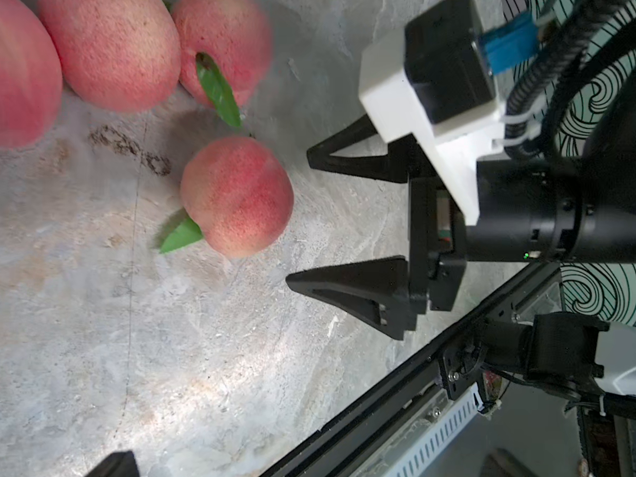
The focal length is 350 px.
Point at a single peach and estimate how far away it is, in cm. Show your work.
Position in the image: (236, 196)
Opposite edges: (197, 223), (281, 166)
Apparent size = √((281 - 197)² + (223 - 166)²) = 102 px
True size ≈ 7.0 cm
Depth = focal length · true size / apparent size = 350 · 7.0 / 102 = 24.0 cm
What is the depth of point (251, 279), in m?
0.312
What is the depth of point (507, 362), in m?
0.467
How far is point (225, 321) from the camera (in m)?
0.299
